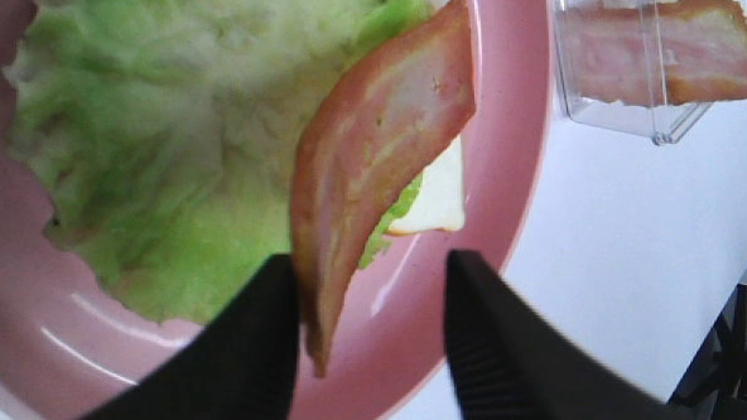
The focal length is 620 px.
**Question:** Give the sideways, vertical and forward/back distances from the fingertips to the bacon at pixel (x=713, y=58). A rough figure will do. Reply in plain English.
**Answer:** The move is 134 millimetres to the right, 13 millimetres up and 133 millimetres forward.

